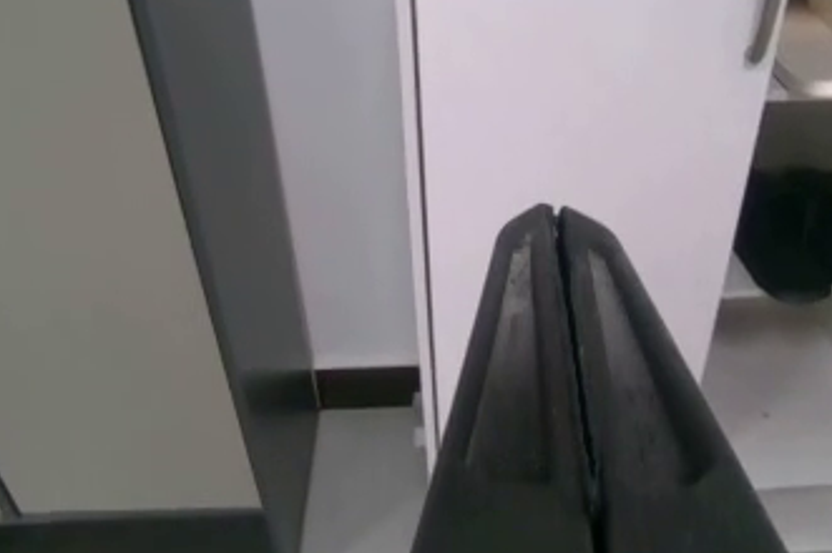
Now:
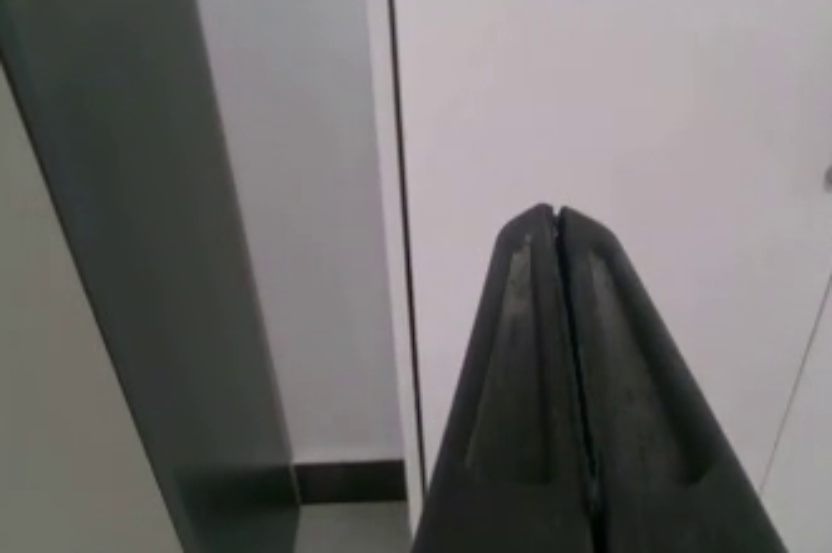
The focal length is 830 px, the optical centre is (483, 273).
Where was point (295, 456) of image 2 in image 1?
[316, 362]
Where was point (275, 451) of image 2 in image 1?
[300, 357]
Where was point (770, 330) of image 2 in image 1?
[708, 192]
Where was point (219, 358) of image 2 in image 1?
[259, 247]
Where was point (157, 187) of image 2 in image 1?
[215, 86]
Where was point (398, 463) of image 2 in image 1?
[412, 371]
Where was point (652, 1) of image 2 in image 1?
out of view
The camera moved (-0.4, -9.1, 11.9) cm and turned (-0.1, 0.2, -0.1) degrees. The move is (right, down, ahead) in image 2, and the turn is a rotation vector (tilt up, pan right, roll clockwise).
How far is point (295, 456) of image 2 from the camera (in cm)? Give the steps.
In image 1: (316, 362)
Lens distortion: small
With the camera's turn undone = (316, 362) rotated by (0.1, -0.2, 0.1) degrees = (313, 360)
Disparity in y = 360 − 456 = -96 px
Pixels from centre = 360 − 273 = 87 px
Depth = (focal length × move down − pixels from centre × move ahead) / disparity = (830 × (-9.1) − 87 × 11.9) / (-96) = (-7553 − 1035.3) / (-96) = -8588.3 / (-96) = 89.5 cm
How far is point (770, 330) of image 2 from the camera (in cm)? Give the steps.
In image 1: (708, 192)
Lens distortion: small
With the camera's turn undone = (708, 192) rotated by (0.1, -0.2, 0.1) degrees = (705, 191)
Disparity in y = 191 − 330 = -139 px
Pixels from centre = 191 − 273 = -82 px
Depth = (focal length × move down − pixels from centre × move ahead) / disparity = (830 × (-9.1) − (-82) × 11.9) / (-139) = (-7553 − (-975.8)) / (-139) = -6577.2 / (-139) = 47.3 cm
